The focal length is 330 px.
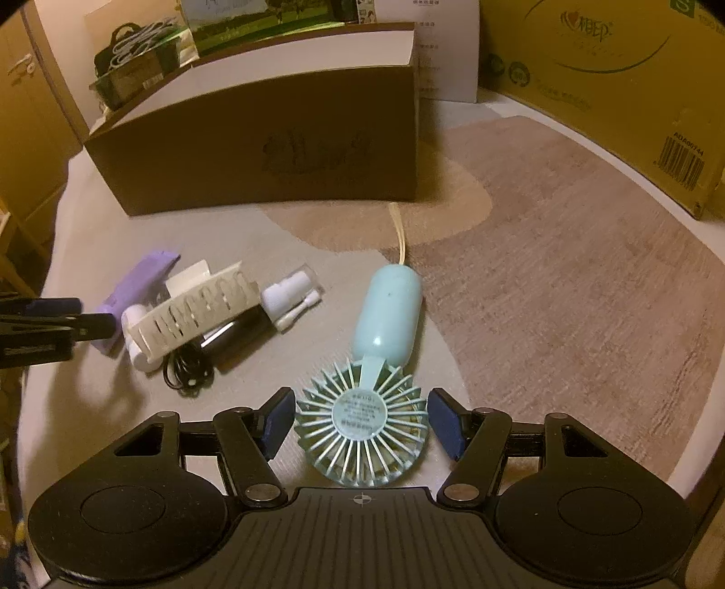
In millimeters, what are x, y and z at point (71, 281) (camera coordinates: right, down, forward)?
(-342, -38, 290)

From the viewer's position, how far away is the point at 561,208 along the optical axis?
25.5cm

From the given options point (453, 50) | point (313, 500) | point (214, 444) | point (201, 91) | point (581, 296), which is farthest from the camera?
point (201, 91)

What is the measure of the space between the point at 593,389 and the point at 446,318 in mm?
106

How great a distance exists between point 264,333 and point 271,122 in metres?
0.16

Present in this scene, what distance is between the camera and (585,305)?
0.20 metres

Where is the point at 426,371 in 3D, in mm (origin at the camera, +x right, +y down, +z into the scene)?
(37, 34, 192)

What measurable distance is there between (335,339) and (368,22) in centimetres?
65.6

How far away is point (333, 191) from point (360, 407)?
0.20 metres

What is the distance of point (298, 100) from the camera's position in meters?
0.20

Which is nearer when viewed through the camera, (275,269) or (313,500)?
(313,500)

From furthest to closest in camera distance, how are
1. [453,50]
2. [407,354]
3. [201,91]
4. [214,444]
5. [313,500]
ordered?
[201,91], [453,50], [407,354], [214,444], [313,500]

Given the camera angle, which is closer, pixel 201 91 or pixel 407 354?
pixel 407 354

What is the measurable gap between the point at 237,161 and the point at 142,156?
0.356ft

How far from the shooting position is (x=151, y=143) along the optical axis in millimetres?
239

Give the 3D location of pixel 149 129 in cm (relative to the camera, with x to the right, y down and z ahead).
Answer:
(-19.0, -16.4, 22.6)

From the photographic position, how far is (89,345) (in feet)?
0.76

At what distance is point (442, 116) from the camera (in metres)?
0.36

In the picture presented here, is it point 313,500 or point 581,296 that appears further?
point 581,296

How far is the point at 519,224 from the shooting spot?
9.78 inches

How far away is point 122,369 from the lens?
0.706ft

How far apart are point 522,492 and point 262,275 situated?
229 millimetres

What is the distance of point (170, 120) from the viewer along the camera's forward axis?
0.22 meters
